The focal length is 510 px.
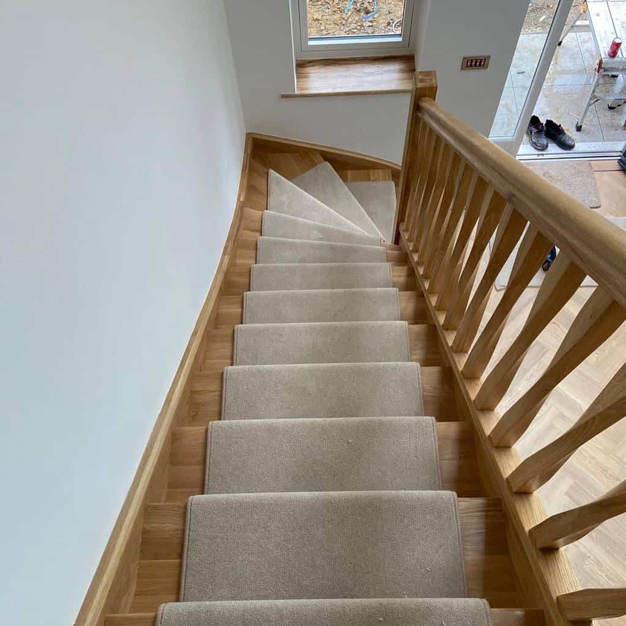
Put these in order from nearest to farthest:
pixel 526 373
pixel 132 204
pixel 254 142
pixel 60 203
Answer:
pixel 60 203 → pixel 132 204 → pixel 526 373 → pixel 254 142

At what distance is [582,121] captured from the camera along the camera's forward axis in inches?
186

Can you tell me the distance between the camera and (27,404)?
2.80 ft

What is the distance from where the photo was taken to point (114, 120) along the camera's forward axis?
1208 millimetres

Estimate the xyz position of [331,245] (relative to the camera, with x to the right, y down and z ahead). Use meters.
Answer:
(0.10, -0.38, 2.82)

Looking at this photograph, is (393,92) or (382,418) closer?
(382,418)

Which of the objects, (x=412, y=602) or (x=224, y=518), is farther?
(x=224, y=518)

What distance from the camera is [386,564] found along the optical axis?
120cm

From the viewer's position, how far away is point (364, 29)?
3559 mm

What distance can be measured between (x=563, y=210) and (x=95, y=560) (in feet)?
3.93

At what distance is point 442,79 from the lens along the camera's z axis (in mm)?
3457

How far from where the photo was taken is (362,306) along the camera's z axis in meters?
2.20

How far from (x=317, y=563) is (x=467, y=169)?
113 cm

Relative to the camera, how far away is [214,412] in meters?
1.72

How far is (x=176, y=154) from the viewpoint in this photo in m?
1.76

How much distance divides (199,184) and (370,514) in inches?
58.5

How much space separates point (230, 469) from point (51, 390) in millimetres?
653

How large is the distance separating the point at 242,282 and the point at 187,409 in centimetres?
95

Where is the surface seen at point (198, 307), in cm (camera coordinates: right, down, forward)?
(-46, -2, 204)

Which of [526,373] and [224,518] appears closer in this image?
[224,518]

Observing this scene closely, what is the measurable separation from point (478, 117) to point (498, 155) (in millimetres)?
2926

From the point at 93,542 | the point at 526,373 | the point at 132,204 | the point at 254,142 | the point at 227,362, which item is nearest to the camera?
the point at 93,542

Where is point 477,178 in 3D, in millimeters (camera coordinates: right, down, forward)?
(441, -362, 1362)
